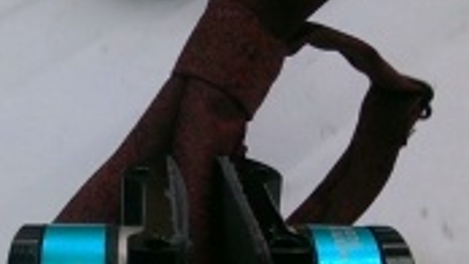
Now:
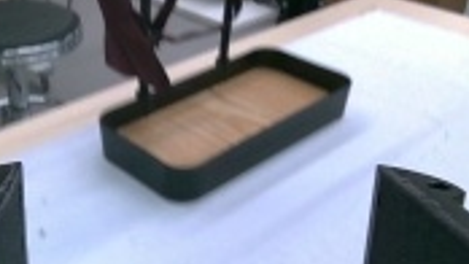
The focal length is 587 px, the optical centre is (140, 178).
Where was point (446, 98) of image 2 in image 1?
out of view
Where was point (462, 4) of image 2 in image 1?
out of view
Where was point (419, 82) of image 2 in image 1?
out of view
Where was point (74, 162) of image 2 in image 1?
out of view
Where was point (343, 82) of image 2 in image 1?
out of view
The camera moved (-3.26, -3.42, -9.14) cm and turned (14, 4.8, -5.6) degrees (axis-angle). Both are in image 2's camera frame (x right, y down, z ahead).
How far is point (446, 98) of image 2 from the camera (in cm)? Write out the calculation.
Same point in image 1: out of view, so can't triangulate
Estimated depth ≈ 51.3 cm
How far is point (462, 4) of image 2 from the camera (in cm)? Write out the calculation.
Same point in image 1: out of view, so can't triangulate
Estimated depth ≈ 208.4 cm
